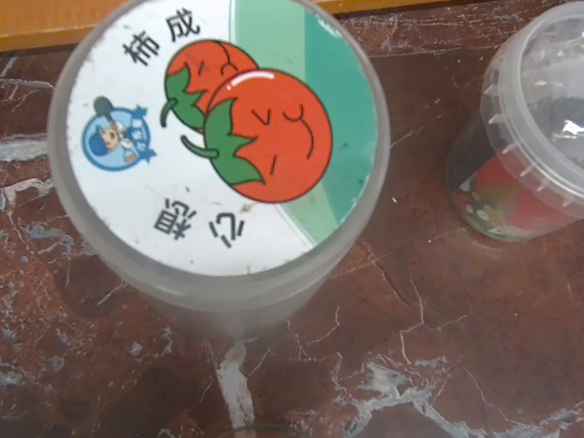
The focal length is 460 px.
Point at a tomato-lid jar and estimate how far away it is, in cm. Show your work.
Pixel: (217, 132)
Opposite edges: (78, 48), (357, 234)
Size in pixels = sqrt((357 - 78)^2 + (234 - 48)^2) = 335 px
Physical size: about 8.2 cm
Depth = focal length * physical size / size in pixels = 460 * 8.2 / 335 = 11.3 cm
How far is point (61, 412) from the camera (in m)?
0.171
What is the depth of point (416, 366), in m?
0.183
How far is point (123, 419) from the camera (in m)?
0.171
